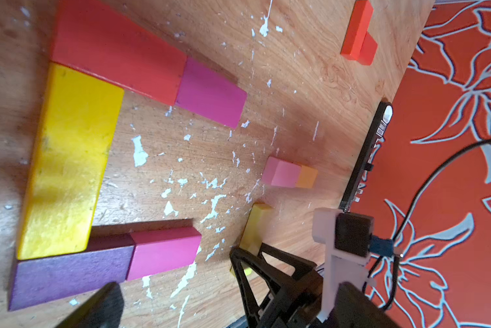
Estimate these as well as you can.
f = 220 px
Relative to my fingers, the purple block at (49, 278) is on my left.
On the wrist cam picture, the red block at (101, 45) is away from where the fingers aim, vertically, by nine centimetres up.
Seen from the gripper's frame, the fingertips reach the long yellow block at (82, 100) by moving seven centimetres left, seven centimetres up and four centimetres forward.
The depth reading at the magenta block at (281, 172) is twenty-five centimetres.
